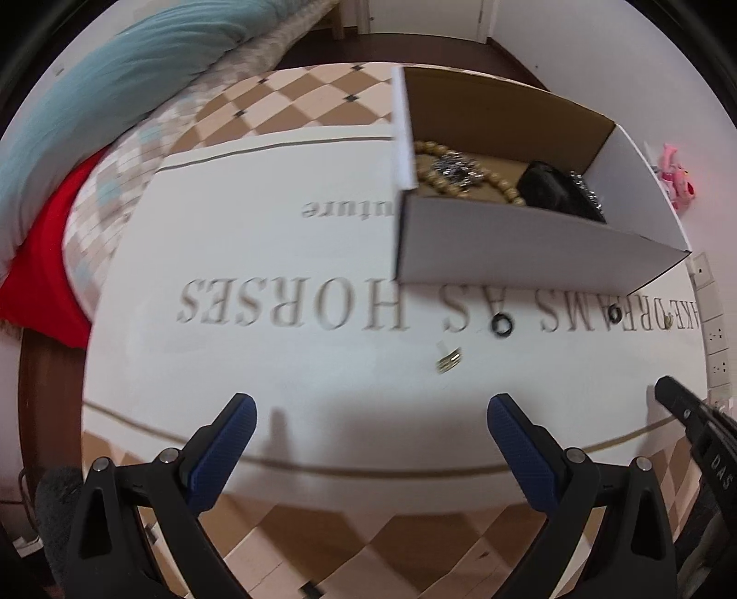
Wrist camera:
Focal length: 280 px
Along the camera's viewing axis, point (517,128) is 0.15 m out.
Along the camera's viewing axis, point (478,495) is 0.12 m out.
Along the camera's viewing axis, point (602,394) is 0.13 m out.
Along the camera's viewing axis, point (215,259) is 0.16 m out.
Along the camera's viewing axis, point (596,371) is 0.13 m out.
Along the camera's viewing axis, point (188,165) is 0.20 m out.
